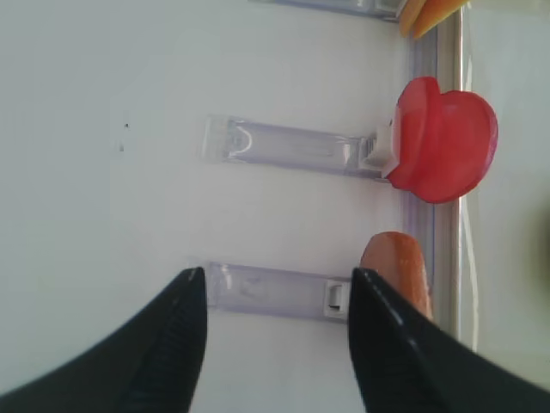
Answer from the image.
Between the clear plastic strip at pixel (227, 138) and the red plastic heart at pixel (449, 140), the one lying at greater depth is the clear plastic strip.
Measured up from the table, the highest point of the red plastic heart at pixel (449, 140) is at 0.085 meters.
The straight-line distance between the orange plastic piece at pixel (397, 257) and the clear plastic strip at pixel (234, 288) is 0.126 meters.
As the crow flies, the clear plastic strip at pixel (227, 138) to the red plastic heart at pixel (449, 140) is 0.163 meters.
